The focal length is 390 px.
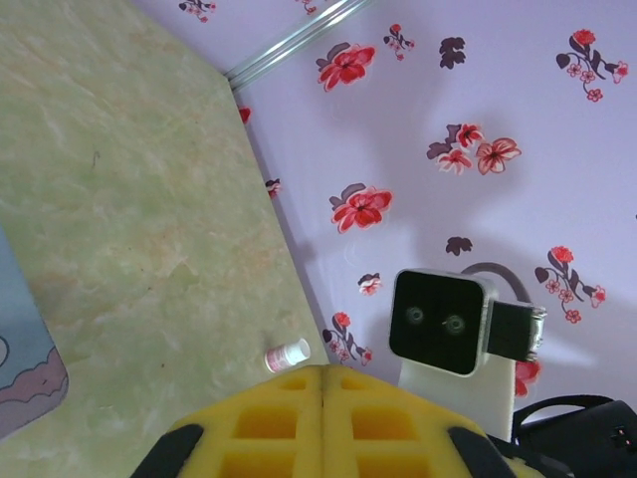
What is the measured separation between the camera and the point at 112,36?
1.588 ft

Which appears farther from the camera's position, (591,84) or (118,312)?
(591,84)

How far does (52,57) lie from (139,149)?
11.4 centimetres

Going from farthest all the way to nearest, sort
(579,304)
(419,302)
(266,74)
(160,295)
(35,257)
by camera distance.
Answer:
(266,74), (579,304), (160,295), (35,257), (419,302)

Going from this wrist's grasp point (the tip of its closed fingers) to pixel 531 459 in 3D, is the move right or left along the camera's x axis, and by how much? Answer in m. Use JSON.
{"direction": "right", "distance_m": 0.073}

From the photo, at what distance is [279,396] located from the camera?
2.90 inches

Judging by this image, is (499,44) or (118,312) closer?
(118,312)

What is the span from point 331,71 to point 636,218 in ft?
1.849

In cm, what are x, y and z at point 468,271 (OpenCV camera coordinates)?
(24.9, 5.4, 64.9)

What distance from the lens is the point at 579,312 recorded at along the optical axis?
0.588 metres

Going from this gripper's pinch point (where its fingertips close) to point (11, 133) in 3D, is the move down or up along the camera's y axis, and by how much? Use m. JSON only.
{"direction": "up", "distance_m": 0.112}

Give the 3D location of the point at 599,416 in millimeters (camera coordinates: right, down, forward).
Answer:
(144, 91, 198)

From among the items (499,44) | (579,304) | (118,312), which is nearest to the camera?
(118,312)

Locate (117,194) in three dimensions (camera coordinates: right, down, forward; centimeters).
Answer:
(-19.5, -4.3, 37.9)

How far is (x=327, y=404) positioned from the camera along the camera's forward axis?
0.232 ft

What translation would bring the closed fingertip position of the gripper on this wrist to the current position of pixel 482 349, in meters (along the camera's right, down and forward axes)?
(0.068, 0.017, 0.069)

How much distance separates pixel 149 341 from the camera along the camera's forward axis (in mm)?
340

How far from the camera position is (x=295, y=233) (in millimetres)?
765

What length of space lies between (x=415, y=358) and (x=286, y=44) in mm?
747

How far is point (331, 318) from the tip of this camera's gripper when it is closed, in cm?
64.3

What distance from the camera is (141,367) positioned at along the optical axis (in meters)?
0.321

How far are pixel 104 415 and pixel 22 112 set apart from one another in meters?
0.253

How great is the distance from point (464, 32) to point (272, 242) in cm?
49.1

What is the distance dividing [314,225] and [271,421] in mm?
682

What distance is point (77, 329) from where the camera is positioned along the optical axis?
285mm

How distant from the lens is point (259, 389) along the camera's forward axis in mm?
77

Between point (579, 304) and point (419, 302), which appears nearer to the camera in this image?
point (419, 302)
